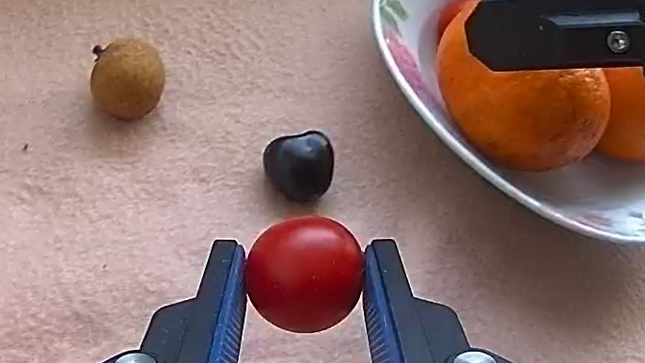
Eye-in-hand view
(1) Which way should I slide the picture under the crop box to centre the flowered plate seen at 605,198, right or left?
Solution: left
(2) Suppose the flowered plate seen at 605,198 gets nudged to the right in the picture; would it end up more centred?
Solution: no
